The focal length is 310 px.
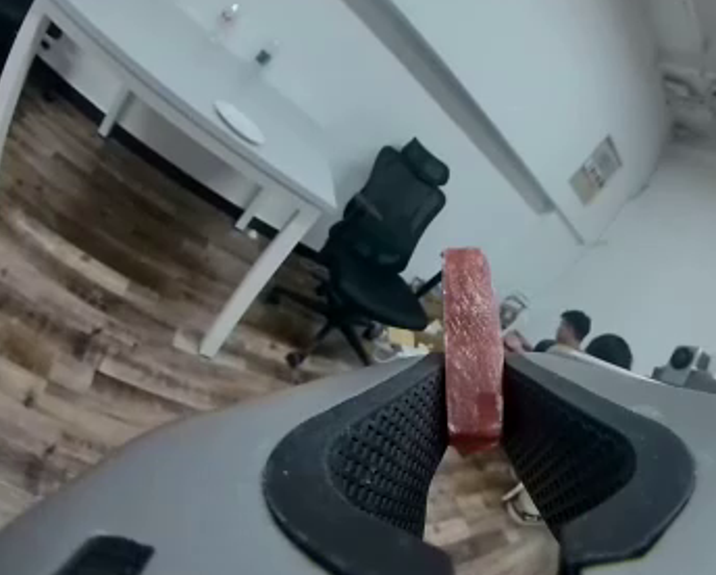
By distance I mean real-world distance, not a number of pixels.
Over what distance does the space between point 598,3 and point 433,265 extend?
7.469ft

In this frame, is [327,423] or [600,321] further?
[600,321]

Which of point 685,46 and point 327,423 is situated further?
point 685,46

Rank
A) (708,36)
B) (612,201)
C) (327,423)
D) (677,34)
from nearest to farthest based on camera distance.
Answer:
(327,423) → (708,36) → (677,34) → (612,201)

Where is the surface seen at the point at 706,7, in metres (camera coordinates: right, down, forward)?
(2.039, -1.647, 0.615)

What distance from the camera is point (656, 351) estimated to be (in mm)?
1747

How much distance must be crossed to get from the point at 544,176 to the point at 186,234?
88.16 inches

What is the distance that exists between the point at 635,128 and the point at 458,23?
1.906 metres

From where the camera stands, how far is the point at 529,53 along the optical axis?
130.2cm

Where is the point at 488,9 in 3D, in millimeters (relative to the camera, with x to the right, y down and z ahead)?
(595, -1455, 1140)

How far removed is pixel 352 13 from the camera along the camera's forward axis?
4.086 feet

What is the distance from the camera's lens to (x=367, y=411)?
81 millimetres

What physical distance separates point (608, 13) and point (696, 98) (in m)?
1.176

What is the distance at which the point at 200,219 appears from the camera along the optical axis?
5.444 feet

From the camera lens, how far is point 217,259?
5.159 feet

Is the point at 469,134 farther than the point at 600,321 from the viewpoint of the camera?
No

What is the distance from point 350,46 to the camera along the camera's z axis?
1.358 m

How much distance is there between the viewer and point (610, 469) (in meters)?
0.055

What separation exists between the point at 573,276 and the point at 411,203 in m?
1.910

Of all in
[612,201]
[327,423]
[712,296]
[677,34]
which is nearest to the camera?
[327,423]

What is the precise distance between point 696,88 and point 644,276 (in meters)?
1.697

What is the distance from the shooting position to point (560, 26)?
118.5 centimetres

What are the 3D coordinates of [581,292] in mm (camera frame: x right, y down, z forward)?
(1968, 143, 2398)
